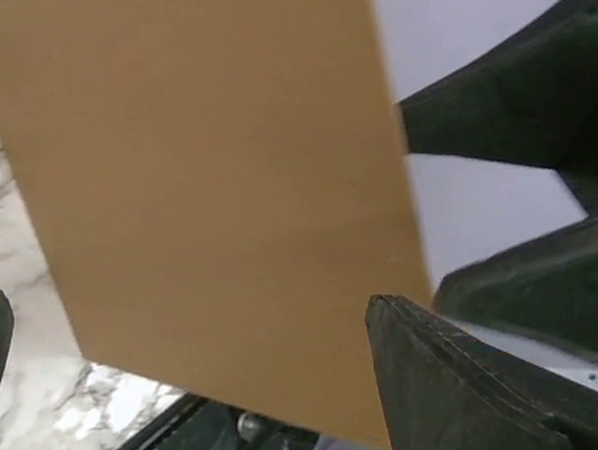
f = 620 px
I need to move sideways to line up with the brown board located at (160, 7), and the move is 1.9 cm to the left.
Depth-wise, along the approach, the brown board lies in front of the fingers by 16.6 cm.
